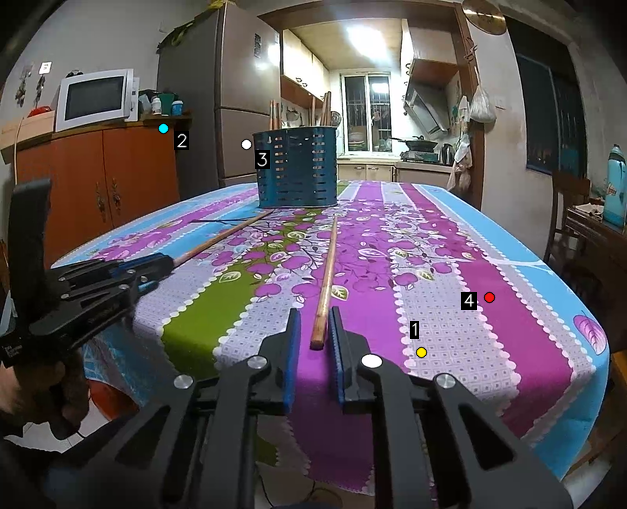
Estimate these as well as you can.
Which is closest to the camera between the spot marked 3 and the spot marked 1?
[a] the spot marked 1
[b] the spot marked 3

a

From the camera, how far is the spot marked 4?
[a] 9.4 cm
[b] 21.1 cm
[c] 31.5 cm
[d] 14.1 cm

d

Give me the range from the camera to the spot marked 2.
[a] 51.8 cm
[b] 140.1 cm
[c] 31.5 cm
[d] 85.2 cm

d

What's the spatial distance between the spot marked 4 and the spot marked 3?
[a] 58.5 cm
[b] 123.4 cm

b

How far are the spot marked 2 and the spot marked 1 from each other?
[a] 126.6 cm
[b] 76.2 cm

a

